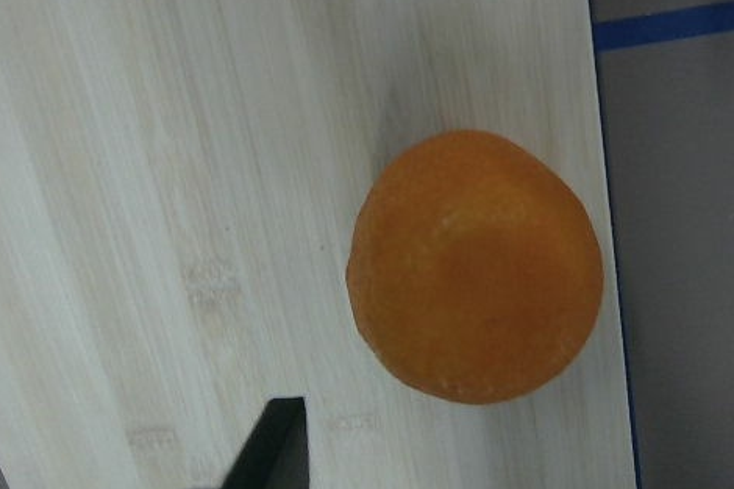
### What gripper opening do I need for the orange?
about 2.8 in

